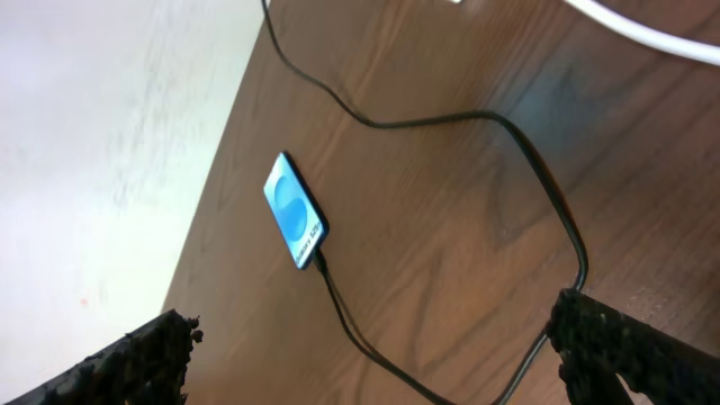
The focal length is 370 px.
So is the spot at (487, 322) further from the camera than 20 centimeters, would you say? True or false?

true

